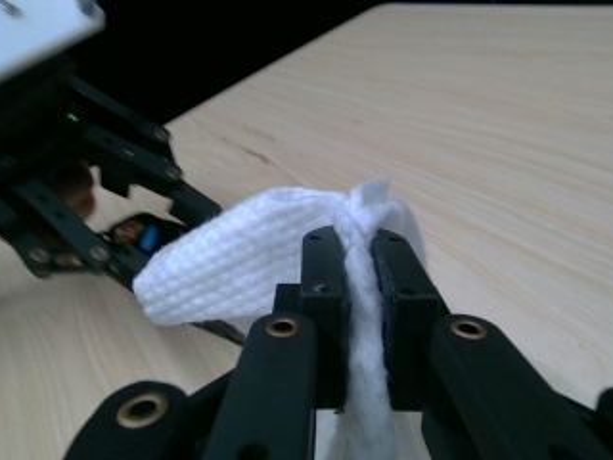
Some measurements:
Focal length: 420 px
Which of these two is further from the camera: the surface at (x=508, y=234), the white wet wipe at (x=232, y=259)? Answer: The surface at (x=508, y=234)
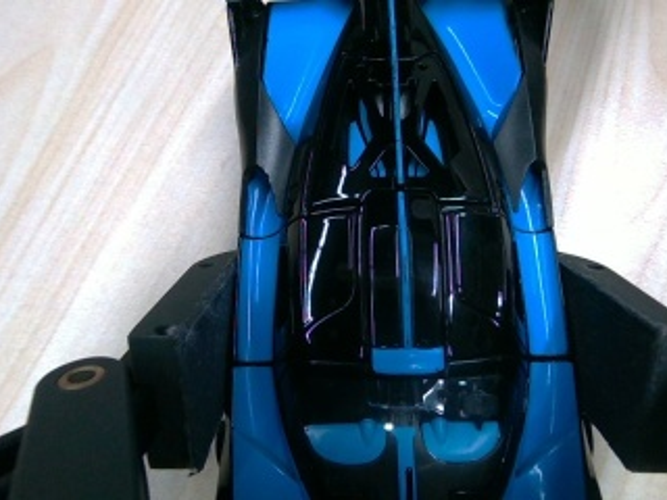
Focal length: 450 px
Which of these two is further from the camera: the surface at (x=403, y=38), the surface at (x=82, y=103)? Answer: The surface at (x=82, y=103)
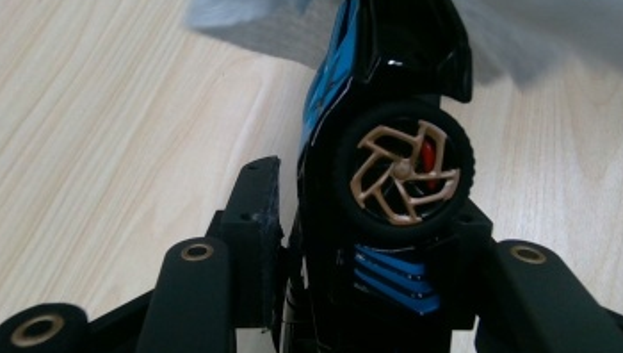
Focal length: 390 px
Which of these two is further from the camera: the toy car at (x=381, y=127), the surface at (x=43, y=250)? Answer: The surface at (x=43, y=250)
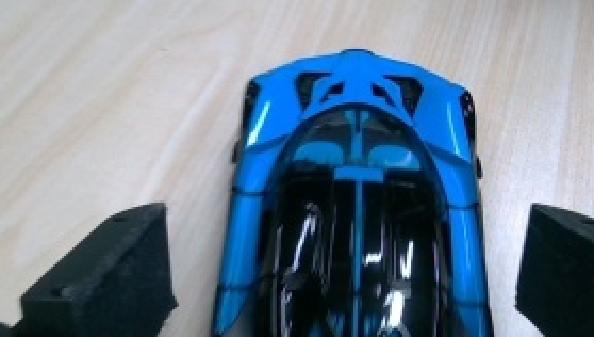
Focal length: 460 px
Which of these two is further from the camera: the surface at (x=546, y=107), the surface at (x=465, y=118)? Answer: The surface at (x=546, y=107)
